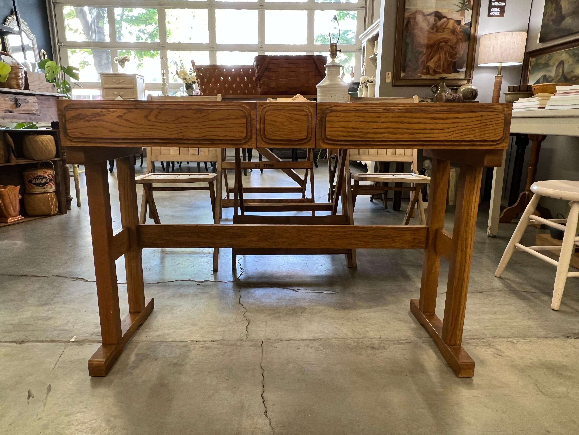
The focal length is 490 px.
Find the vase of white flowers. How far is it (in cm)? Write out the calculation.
Pixel: (187, 78)
Endpoints: (179, 59), (194, 94)
Apparent span = √((194 − 179)² + (94 − 59)²) = 38 px
True span ≈ 30.8 cm
Distance from the camera = focal length × true span ÷ apparent span = 490 × 30.8 ÷ 38 = 397.2 cm
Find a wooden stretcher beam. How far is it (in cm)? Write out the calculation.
Pixel: (280, 235)
Endpoints: (136, 233), (424, 238)
Apparent span = √((424 − 136)² + (238 − 233)²) = 288 px
True span ≈ 93.2 cm
Distance from the camera = focal length × true span ÷ apparent span = 490 × 93.2 ÷ 288 = 158.6 cm
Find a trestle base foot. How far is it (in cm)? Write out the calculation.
Pixel: (445, 350)
Endpoints: (410, 300), (471, 377)
Apparent span = √((471 − 410)² + (377 − 300)²) = 98 px
True span ≈ 28.4 cm
Distance from the camera = focal length × true span ÷ apparent span = 490 × 28.4 ÷ 98 = 142.0 cm
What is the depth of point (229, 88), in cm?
269.1
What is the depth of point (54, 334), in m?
1.557
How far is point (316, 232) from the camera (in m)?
1.591
